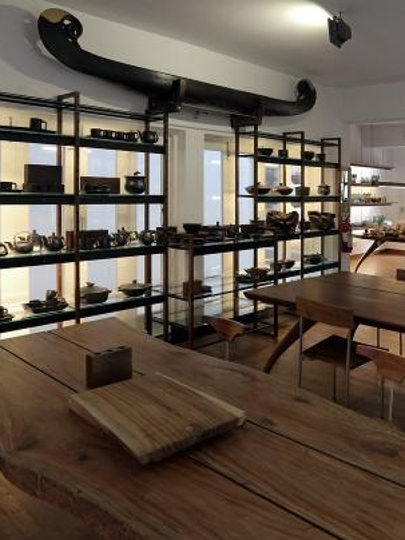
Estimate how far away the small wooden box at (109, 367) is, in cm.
181.6
